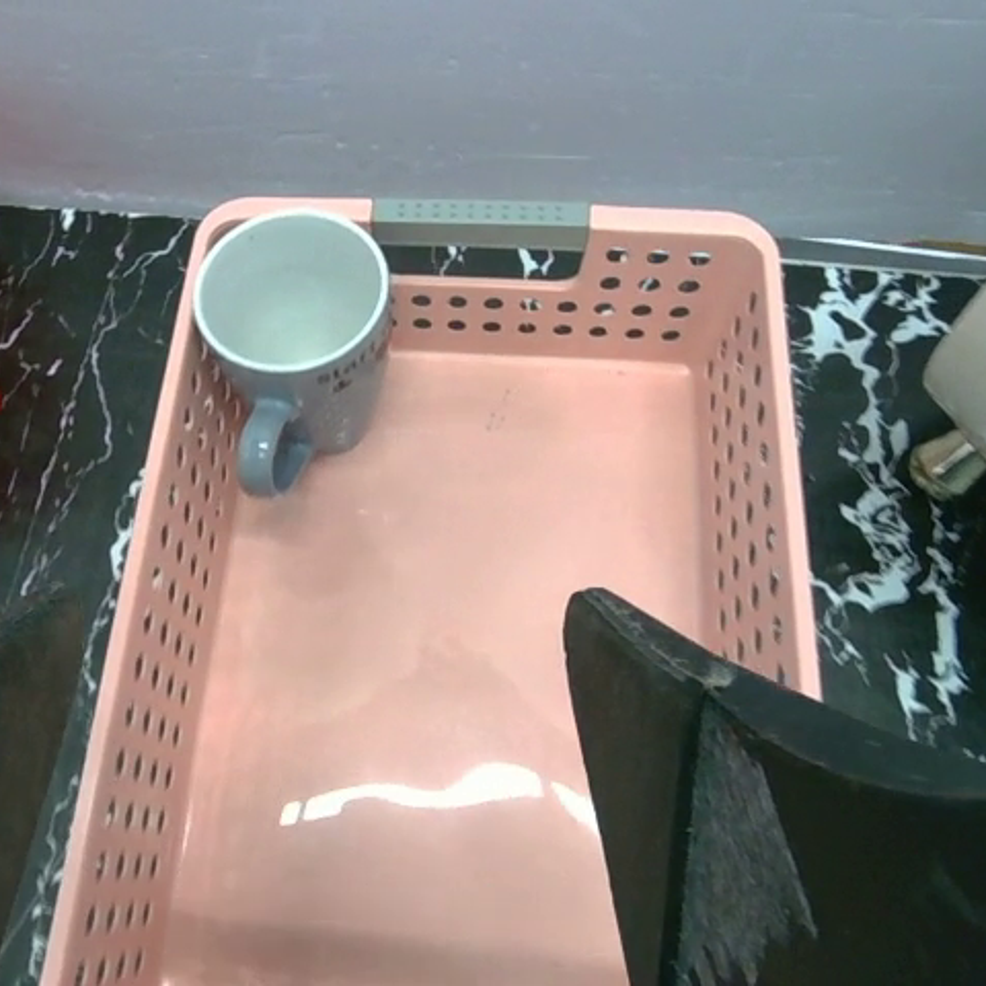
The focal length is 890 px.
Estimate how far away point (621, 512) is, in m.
0.361
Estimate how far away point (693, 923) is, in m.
0.093
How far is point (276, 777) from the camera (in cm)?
33.5
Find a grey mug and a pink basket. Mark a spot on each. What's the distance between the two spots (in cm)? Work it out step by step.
Grey mug: at (294, 292), depth ≈ 32.1 cm
Pink basket: at (335, 832), depth ≈ 32.5 cm
Offset across the image ≈ 19.7 cm
Depth offset = 32.5 - 32.1 = 0.4 cm
Distance = √(offset across the image² + depth offset²) = √(19.7² + 0.4²) = 19.7 cm
